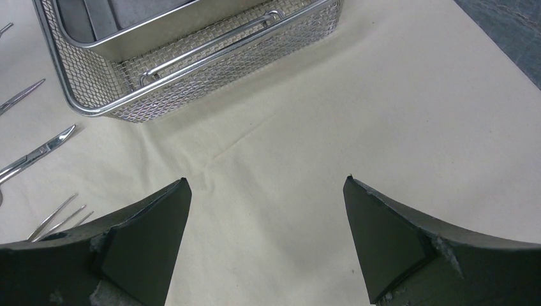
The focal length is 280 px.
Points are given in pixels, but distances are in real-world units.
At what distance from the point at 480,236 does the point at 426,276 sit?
0.02 m

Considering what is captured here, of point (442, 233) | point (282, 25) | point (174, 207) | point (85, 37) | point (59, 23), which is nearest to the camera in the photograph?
point (442, 233)

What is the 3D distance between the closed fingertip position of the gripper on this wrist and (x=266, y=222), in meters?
0.12

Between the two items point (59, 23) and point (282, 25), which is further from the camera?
point (59, 23)

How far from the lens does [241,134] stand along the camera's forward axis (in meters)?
0.27

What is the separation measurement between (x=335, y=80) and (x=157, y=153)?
192 mm

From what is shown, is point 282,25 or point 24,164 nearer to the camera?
point 282,25

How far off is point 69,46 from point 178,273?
227 millimetres

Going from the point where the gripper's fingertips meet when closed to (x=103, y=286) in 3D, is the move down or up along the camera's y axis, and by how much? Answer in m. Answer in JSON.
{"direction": "down", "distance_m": 0.018}

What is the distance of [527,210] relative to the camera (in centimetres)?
24.1

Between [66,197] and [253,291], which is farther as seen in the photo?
[66,197]

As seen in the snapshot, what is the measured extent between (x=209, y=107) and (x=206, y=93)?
0.047 ft

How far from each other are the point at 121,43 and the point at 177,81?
3.61 inches

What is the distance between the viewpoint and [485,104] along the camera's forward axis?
0.837 feet

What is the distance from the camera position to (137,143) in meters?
0.28

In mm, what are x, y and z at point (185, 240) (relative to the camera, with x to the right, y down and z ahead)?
(-80, 83, 262)

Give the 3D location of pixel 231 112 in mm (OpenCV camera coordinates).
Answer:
(-37, -41, 274)

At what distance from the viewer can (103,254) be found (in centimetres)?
7.2

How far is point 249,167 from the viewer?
0.27m

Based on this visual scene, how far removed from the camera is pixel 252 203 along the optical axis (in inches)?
10.29

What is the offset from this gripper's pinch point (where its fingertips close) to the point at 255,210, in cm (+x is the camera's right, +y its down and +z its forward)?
(-1.1, 3.7, 11.1)

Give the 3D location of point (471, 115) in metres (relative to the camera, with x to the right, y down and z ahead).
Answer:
(0.188, -0.036, 0.255)

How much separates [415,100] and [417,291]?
0.23m

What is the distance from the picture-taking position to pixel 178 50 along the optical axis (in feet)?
0.94

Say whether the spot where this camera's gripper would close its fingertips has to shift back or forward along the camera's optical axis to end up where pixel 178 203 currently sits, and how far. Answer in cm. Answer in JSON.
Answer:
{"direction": "back", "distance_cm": 2.0}

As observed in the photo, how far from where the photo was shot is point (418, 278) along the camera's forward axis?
76mm

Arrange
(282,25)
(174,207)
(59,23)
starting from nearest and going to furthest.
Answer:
(174,207), (282,25), (59,23)
